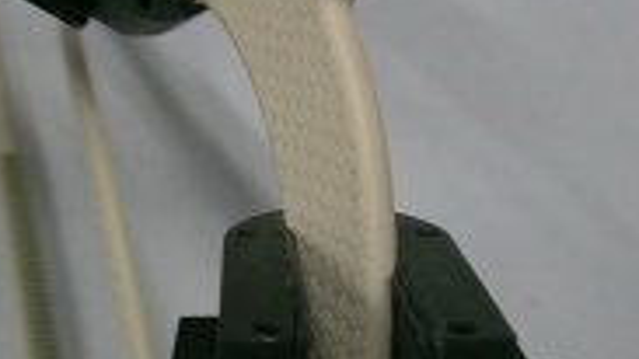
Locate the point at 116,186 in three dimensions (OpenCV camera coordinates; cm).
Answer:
(-5.4, 0.2, 19.9)

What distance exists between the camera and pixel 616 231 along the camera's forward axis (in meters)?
0.166

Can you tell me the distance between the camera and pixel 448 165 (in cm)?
18.3

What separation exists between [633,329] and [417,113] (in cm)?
7.2

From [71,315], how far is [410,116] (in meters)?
0.097

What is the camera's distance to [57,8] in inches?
5.54

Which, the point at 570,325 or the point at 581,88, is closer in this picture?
the point at 570,325

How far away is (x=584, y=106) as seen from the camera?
184 millimetres

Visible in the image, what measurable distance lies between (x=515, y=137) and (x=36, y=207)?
12.5 cm

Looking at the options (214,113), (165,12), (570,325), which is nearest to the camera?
(165,12)

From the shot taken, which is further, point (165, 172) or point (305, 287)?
point (165, 172)

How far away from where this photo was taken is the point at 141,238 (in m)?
0.189

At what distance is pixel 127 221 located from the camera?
193 millimetres

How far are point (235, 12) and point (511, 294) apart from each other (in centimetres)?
9.1

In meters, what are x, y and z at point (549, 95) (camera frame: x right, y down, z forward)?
(0.055, -0.020, 0.188)

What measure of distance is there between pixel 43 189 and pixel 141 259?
0.040 metres

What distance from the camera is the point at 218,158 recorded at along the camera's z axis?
198mm

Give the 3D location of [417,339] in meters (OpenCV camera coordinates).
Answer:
(0.010, 0.016, 0.078)

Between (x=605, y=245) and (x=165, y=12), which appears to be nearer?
(x=165, y=12)

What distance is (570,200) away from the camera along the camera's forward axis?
172 mm

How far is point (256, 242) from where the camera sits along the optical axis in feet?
0.309

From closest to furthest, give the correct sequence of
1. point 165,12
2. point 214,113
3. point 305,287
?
point 305,287 < point 165,12 < point 214,113

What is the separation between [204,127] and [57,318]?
0.063m
